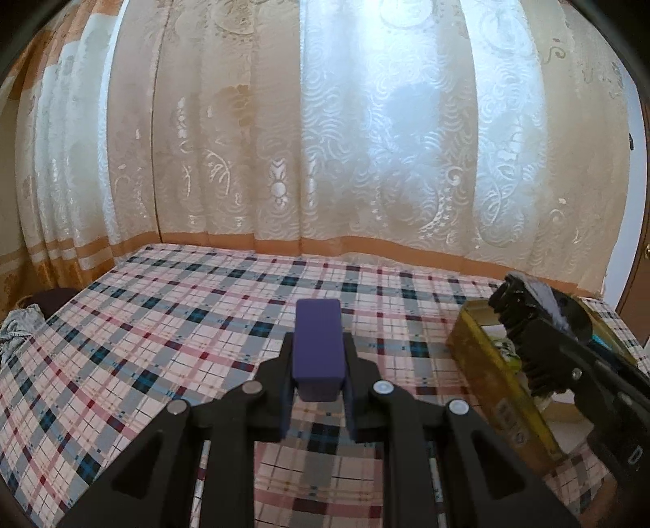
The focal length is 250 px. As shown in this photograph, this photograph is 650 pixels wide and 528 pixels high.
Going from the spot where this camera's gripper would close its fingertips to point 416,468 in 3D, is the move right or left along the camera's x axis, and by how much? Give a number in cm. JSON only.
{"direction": "right", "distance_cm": 2.5}

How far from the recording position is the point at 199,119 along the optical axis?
0.321 metres

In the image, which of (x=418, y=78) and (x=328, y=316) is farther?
(x=418, y=78)

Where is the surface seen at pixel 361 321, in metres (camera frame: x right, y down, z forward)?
(0.049, 0.050, 0.277)

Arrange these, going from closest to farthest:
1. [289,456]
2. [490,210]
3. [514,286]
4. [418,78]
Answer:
1. [514,286]
2. [289,456]
3. [418,78]
4. [490,210]

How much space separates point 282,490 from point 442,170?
408 mm

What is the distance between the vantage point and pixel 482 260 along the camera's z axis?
37.2 cm

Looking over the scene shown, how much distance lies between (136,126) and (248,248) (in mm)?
349

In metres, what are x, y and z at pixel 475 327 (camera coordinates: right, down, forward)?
(0.147, 0.047, 0.196)

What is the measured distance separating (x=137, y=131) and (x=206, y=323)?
40.7cm

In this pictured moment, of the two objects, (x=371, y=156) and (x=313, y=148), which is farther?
(x=371, y=156)

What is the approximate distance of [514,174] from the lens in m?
0.275

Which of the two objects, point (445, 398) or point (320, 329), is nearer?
point (320, 329)

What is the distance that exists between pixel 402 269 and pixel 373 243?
0.067 metres

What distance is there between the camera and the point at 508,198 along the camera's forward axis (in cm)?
29.9

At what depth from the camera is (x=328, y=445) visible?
14.9cm

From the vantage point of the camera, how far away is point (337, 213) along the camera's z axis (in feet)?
1.273

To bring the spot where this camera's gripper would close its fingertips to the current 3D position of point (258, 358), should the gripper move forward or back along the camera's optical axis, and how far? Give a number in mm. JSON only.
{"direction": "forward", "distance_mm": 90}

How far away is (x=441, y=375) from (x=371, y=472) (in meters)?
0.121

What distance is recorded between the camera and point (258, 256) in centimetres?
41.7

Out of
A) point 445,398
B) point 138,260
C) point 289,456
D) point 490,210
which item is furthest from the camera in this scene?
point 138,260

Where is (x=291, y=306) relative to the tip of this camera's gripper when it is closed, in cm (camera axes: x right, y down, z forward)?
(-3.2, -0.1, 16.8)

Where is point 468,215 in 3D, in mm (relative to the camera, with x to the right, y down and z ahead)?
(242, -101, 337)

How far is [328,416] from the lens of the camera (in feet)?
0.562

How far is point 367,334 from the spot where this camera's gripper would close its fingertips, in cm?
14.2

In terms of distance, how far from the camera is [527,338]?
0.086 meters

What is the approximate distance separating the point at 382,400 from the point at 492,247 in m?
0.410
